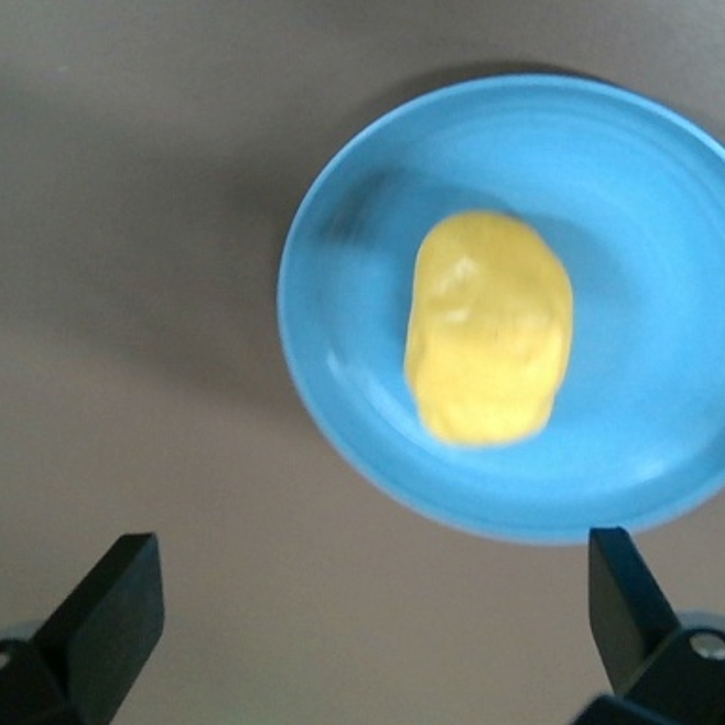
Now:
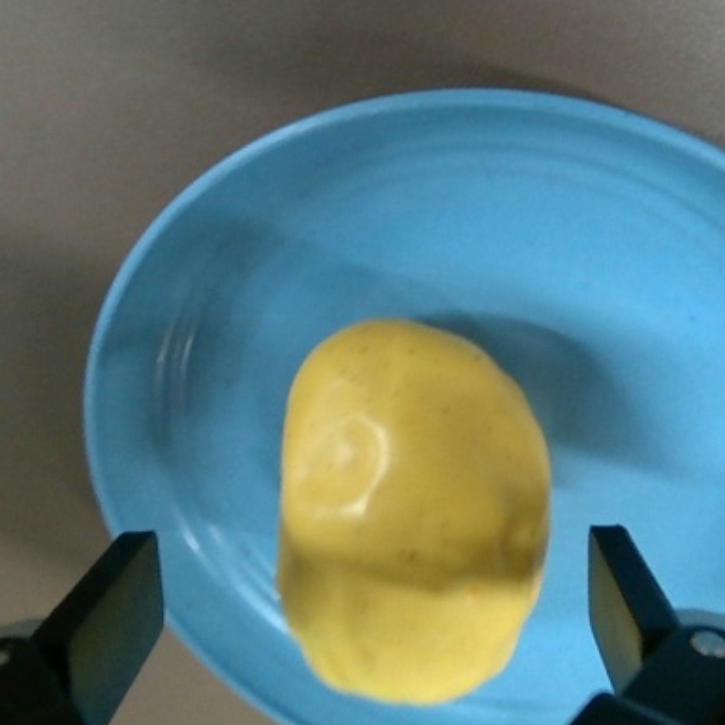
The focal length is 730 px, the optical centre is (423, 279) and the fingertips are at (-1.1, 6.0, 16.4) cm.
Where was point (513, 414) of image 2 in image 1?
[553, 265]
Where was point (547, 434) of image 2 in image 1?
[571, 281]
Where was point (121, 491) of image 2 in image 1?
[298, 337]
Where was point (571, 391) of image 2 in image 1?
[586, 259]
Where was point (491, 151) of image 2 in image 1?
[538, 112]
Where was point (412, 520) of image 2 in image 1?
[496, 316]
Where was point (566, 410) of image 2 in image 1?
[582, 270]
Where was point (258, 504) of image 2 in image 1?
[379, 345]
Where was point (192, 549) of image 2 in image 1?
[336, 377]
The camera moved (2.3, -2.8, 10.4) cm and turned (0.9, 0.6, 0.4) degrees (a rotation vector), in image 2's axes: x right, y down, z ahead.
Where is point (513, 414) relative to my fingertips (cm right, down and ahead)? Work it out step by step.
Match in image 1: (553, 265)
Lens distortion: small
Corrected for the turn = (553, 265) rotated by (-0.9, -0.6, -0.4) degrees = (545, 276)
Shift in y = 276 − 414 = -138 px
Pixels from centre = 276 − 279 = -3 px
Depth = (focal length × move down − pixels from centre × move ahead) / shift = (730 × (-2.8) − (-3) × 10.4) / (-138) = (-2044 − (-31.2)) / (-138) = -2012.8 / (-138) = 14.6 cm
Right of the camera = (x − centre x) × depth / focal length = (513 − 423) × 14.6 / 730 = 1.8 cm
Down from the camera = (y − centre y) × depth / focal length = (414 − 279) × 14.6 / 730 = 2.7 cm
Offset = (right, down, depth) − fingertips = (1.8, 2.7, 14.6) − (-1.1, 6.0, 16.4) = (2.9, -3.3, -1.8) cm
Between the fingers? no
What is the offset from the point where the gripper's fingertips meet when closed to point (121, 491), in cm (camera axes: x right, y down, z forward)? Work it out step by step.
Match in image 1: (298, 337)
Lens distortion: small
Corrected for the turn = (298, 337) rotated by (-0.9, -0.6, -0.4) degrees = (290, 350)
Shift in x = 290 − 121 = 169 px
Pixels from centre = 290 − 423 = -133 px
Depth = (focal length × move right − pixels from centre × move ahead) / shift = (730 × 2.3 − (-133) × 10.4) / 169 = (1679 − (-1383.2)) / 169 = 3062.2 / 169 = 18.1 cm
Right of the camera = (x − centre x) × depth / focal length = (121 − 423) × 18.1 / 730 = -7.5 cm
Down from the camera = (y − centre y) × depth / focal length = (491 − 279) × 18.1 / 730 = 5.3 cm
Offset = (right, down, depth) − fingertips = (-7.5, 5.3, 18.1) − (-1.1, 6.0, 16.4) = (-6.4, -0.7, 1.7) cm
Between the fingers? no
